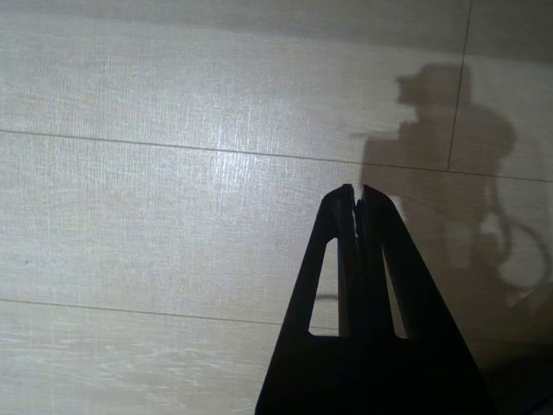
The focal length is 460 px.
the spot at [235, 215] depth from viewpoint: 522 mm.
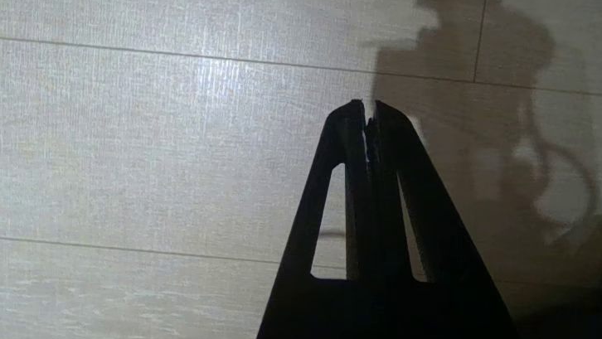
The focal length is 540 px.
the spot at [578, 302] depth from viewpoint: 550 mm.
